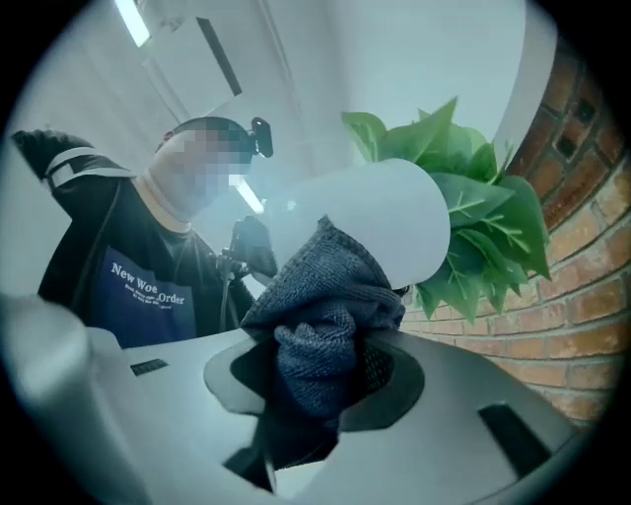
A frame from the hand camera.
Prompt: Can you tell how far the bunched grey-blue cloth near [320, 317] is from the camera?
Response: 7.7 centimeters.

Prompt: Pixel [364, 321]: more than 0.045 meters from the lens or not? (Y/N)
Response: Y

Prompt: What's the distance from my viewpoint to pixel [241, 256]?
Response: About 27.4 centimeters.

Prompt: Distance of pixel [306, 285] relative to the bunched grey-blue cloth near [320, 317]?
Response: 1.9 centimeters

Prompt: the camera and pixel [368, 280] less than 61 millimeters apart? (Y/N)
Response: N

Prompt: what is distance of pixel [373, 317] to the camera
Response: About 8.3 centimeters from the camera.

